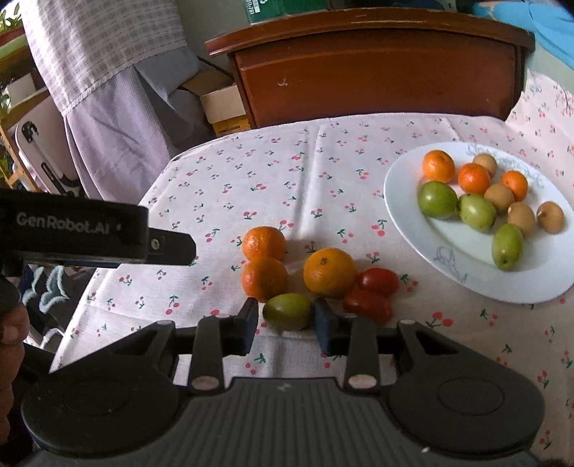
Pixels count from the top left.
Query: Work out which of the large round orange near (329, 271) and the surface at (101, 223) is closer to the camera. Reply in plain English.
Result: The surface at (101, 223).
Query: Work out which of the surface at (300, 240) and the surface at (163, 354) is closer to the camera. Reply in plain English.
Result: The surface at (163, 354).
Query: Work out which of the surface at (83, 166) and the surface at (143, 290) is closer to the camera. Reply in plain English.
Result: The surface at (143, 290).
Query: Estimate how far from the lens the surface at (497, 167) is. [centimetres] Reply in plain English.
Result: It's about 20.6cm away.
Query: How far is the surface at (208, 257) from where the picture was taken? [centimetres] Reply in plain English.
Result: Close to 22.4cm.
